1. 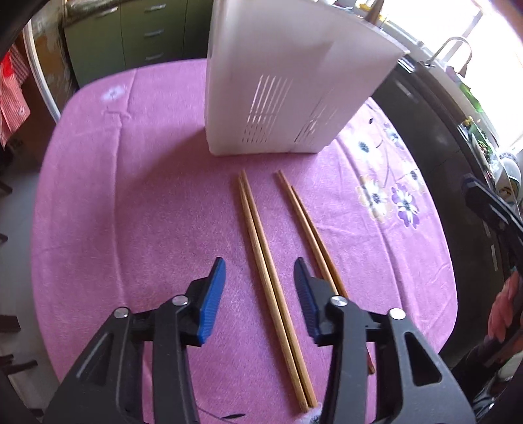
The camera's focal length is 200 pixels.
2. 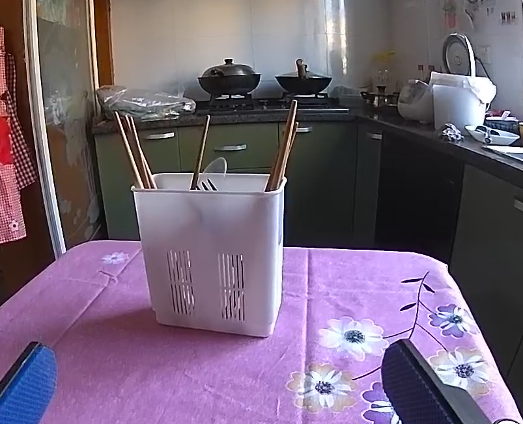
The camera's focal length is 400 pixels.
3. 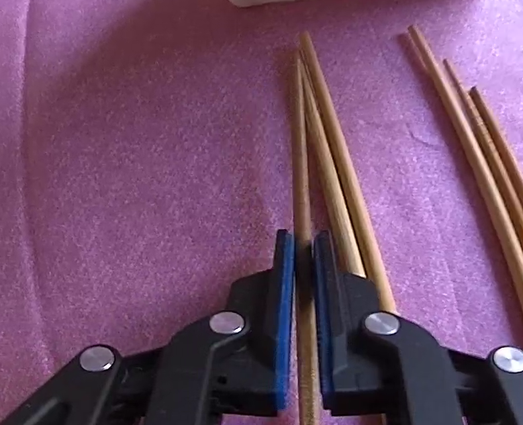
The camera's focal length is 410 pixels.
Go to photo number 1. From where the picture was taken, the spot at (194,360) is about 4.7 in away.
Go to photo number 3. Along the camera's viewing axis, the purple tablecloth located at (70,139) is 5.9 in out.
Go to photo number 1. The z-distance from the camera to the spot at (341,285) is 6.6 in.
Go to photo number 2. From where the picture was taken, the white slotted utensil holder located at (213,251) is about 14.6 in away.
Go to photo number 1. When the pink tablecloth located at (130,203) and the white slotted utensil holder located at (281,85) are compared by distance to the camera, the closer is the white slotted utensil holder.
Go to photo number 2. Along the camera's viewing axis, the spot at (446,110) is 52.1 in out.
